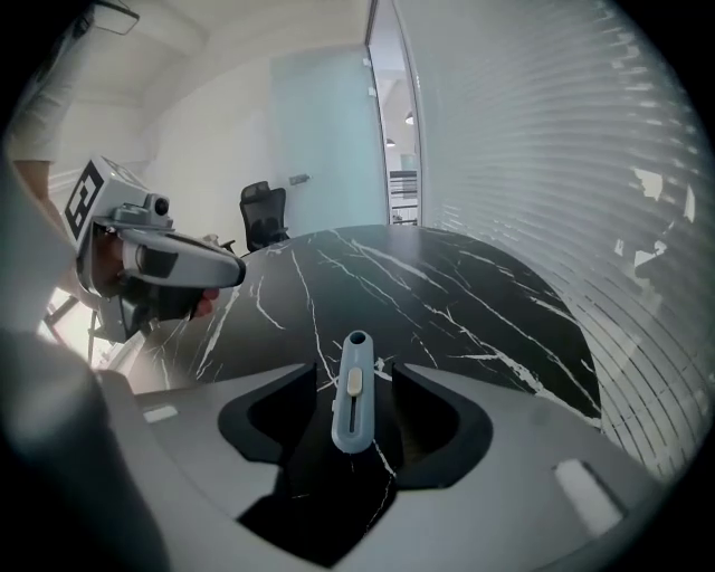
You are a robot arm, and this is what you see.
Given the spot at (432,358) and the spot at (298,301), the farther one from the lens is the spot at (298,301).
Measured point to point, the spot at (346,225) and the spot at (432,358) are 172.8 centimetres apart.
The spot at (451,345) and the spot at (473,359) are 2.5 centimetres apart.
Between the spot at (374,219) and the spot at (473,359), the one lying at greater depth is the spot at (374,219).
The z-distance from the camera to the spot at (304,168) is 140.9 centimetres.
